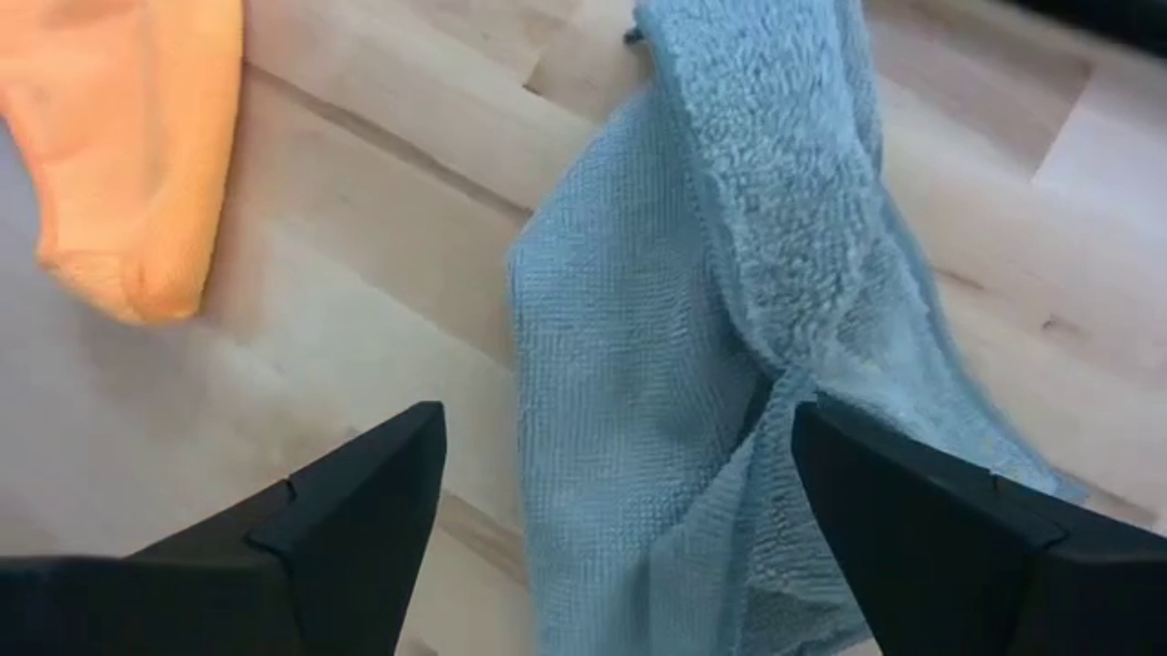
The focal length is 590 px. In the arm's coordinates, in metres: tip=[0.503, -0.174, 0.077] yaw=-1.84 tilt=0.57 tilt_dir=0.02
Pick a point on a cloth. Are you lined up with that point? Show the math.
Cloth: at (732, 365)
Spot straight below the gripper: (661, 433)
Gap right in the picture ≈ 0.018 m
Gap up in the picture ≈ 0.016 m
Picture right, in the arm's axes = (cos(yaw), sin(yaw)) = (cos(-1.84), sin(-1.84)) = (-0.266, -0.964)
Picture up, in the arm's axes = (-sin(yaw), cos(yaw)) = (0.964, -0.266)
Move = gap right * picture right + gap up * picture up = 0.018 * (-0.266, -0.964) + 0.016 * (0.964, -0.266) = (0.011, -0.022) m
Target = tip + move = (0.503, -0.174) + (0.011, -0.022) = (0.514, -0.196) m
Distance to move = sqrt(0.011^2 + (-0.022)^2) = 0.025 m
Lined up (within 0.02 m)? 0.025 >= 0.02, so no
